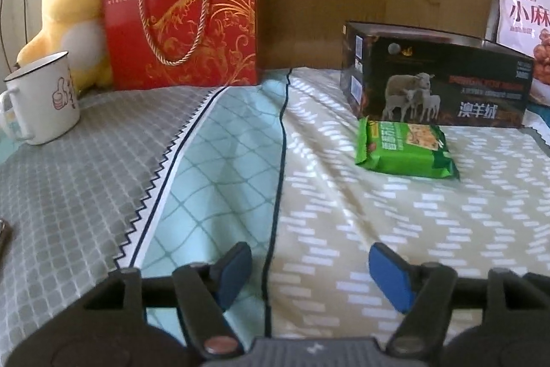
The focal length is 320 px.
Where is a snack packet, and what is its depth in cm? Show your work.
Position in the image: (407, 150)
Edge pixels: (356, 143), (449, 154)
Apparent size = sqrt((449 - 356)^2 + (154 - 143)^2) = 94 px
True size ≈ 7.0 cm
Distance = focal length * true size / apparent size = 320 * 7.0 / 94 = 23.8 cm
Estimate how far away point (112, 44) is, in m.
0.33
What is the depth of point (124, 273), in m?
0.09
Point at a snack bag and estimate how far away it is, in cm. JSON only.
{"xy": [549, 28], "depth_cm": 31.7}
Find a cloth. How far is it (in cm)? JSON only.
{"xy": [349, 207], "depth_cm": 18.9}
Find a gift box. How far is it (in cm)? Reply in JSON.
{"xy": [183, 11], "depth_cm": 31.7}
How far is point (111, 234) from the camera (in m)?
0.16
